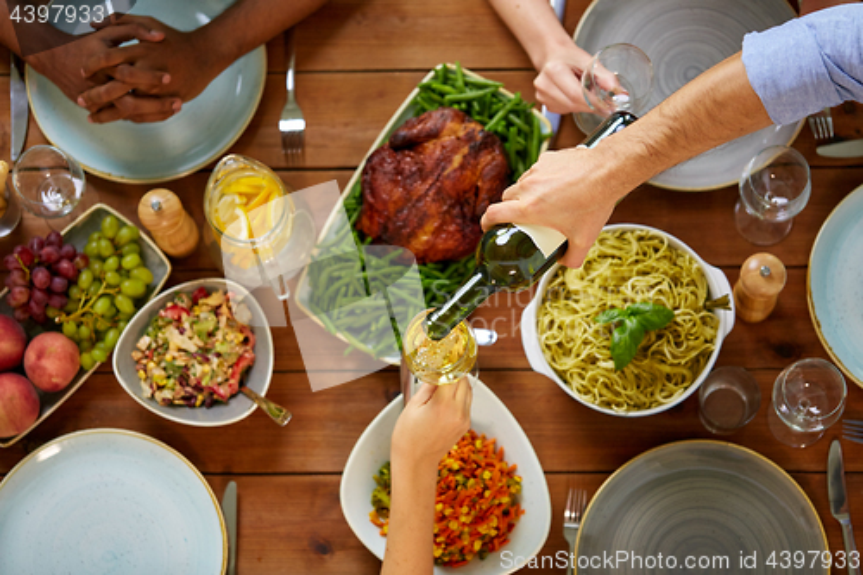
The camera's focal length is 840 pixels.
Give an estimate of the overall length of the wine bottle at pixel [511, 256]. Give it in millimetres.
It comes to about 274 millimetres.
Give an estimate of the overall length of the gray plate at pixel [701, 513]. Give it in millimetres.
It comes to about 251 millimetres.
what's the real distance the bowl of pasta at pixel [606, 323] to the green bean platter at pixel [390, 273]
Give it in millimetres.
Looks like 245 millimetres.
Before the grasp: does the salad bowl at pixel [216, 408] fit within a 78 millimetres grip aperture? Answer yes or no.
no
